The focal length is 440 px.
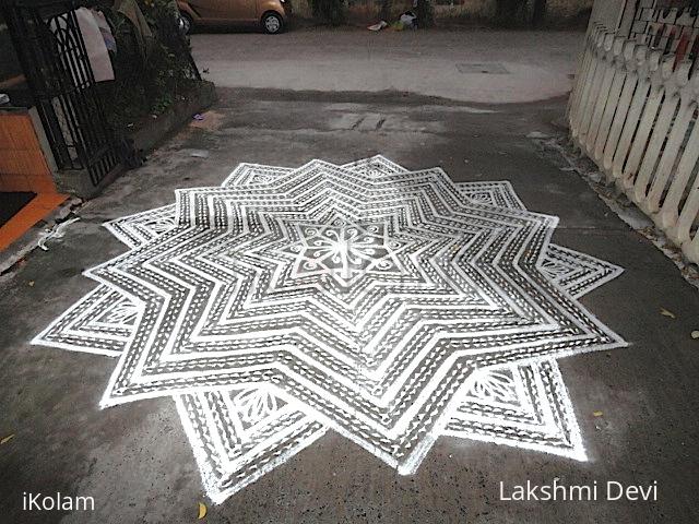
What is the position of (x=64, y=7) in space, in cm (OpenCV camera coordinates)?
(-240, -215, 371)

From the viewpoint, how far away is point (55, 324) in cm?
261

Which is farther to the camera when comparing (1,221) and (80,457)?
(1,221)

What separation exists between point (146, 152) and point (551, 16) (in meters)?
12.9

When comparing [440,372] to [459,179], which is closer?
[440,372]

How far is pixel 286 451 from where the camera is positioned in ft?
6.33

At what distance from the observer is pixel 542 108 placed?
629 centimetres

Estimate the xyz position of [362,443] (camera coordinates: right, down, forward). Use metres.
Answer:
(0.06, 0.81, 1.96)

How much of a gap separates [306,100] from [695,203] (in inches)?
211

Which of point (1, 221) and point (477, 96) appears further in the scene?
point (477, 96)

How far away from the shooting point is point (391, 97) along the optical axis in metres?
6.89

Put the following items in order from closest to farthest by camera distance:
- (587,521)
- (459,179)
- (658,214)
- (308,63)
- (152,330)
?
(587,521) → (152,330) → (658,214) → (459,179) → (308,63)

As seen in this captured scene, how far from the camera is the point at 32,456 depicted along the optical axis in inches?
75.7

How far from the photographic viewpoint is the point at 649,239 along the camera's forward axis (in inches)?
129

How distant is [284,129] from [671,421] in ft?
16.1

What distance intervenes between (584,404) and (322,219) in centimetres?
232

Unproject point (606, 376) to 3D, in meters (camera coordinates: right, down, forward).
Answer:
(1.31, 0.58, 2.24)

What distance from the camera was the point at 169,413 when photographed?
210cm

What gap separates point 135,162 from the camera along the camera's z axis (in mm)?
4562

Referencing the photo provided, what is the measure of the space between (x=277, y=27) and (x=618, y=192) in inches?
445

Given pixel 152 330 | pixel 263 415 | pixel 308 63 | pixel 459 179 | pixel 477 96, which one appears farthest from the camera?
pixel 308 63

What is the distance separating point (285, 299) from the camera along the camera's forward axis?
2.79 m

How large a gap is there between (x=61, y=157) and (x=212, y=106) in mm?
3051
